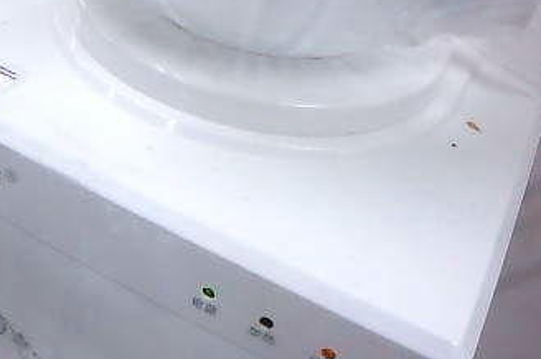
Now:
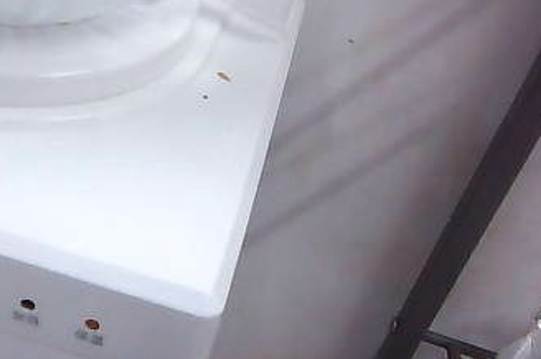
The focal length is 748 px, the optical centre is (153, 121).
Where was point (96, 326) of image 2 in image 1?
[332, 356]
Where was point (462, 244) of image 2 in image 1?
out of view
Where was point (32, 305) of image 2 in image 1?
[270, 323]
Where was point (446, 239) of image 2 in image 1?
out of view
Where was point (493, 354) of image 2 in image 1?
out of view
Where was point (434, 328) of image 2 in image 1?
out of view
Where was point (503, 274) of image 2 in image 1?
out of view
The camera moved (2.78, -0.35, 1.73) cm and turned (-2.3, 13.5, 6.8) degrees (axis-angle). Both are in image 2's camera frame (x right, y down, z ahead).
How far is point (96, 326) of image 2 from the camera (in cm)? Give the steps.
In image 1: (332, 356)
Lens distortion: small
With the camera's turn undone = (332, 356) rotated by (2.3, -13.5, -6.8) degrees = (175, 305)
Disparity in x = 175 - 96 = 79 px
Pixels from centre = 175 - 153 = 22 px
Depth = (focal length · move right - pixels from centre · move ahead) / disparity = (748 · 2.78 - 22 · 1.73) / 79 = (2079.44 - 38.06) / 79 = 2041.38 / 79 = 25.8 cm
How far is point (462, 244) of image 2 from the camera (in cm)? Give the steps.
In image 1: out of view, so can't triangulate
Estimated depth ≈ 51.9 cm
